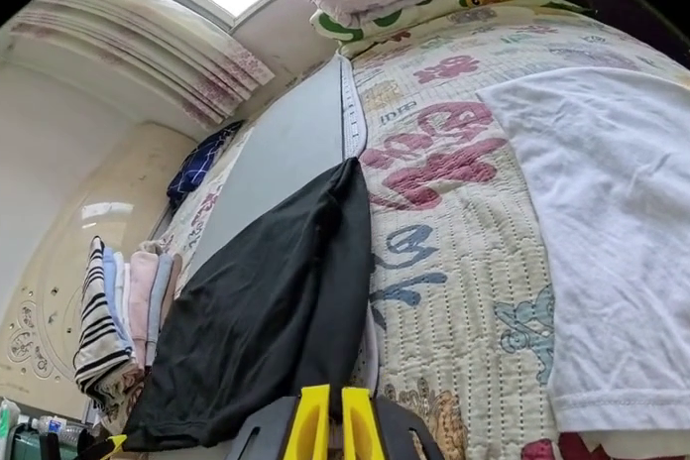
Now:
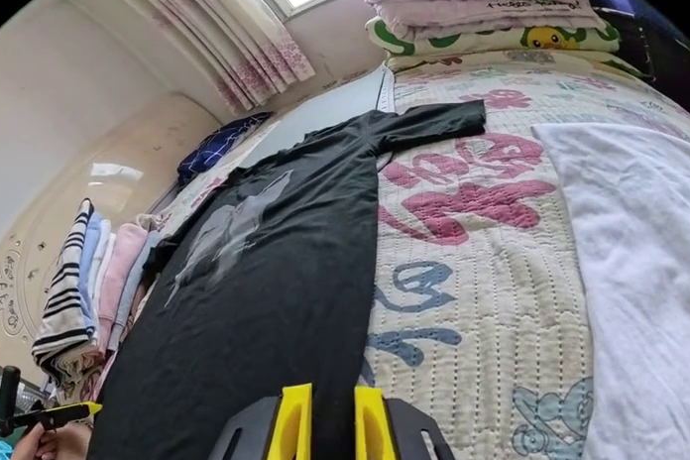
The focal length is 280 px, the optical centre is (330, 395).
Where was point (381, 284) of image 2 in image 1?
[377, 251]
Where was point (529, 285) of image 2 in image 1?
[493, 225]
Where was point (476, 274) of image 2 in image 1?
[451, 226]
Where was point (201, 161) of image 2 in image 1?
[188, 180]
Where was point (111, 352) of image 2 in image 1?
[149, 368]
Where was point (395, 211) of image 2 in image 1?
[378, 191]
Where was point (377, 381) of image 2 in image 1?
[387, 322]
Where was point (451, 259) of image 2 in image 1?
[430, 219]
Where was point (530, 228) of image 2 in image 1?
[490, 180]
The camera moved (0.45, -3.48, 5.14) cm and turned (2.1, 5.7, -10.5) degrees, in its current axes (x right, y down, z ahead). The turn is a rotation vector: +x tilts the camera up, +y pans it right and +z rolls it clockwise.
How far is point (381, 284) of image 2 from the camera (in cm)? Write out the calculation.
Same point in image 1: (377, 251)
Lens distortion: too large to triangulate
Estimated depth: about 22.5 cm
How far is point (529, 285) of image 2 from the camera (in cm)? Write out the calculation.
Same point in image 1: (493, 225)
Lens distortion: too large to triangulate
Estimated depth: about 15.7 cm
